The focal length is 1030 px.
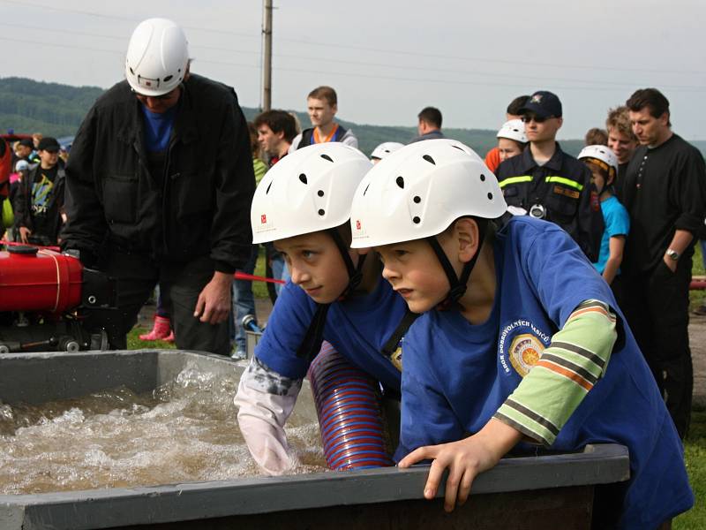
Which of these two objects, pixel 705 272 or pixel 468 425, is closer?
pixel 468 425

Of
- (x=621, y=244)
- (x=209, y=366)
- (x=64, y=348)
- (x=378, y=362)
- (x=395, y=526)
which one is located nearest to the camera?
(x=395, y=526)

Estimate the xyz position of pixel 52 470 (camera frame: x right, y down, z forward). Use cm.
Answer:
(-118, 81, 403)

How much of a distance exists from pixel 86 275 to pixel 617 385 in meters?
3.69

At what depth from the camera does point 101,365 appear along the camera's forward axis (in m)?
4.66

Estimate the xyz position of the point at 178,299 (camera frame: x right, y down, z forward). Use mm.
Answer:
(-960, 192, 5648)

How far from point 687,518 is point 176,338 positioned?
281 centimetres

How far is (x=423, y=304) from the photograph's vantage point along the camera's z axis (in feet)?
9.57

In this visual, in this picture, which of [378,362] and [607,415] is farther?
[378,362]

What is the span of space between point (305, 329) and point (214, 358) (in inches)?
43.6

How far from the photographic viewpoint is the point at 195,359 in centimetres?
470

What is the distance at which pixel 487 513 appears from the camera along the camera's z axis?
258 centimetres

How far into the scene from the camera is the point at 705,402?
766 cm

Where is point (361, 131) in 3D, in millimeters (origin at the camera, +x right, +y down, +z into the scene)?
(551, -8784, 67375)

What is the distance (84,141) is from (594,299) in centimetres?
379

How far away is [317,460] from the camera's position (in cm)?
387

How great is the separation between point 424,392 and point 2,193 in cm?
610

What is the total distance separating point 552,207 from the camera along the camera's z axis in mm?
6164

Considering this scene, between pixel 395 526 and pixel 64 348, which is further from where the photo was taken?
pixel 64 348

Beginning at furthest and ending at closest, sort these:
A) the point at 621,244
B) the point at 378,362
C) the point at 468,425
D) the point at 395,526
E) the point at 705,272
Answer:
the point at 705,272, the point at 621,244, the point at 378,362, the point at 468,425, the point at 395,526

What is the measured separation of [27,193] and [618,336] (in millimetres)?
12364

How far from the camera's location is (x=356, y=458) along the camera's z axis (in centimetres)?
348

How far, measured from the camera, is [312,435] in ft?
14.0
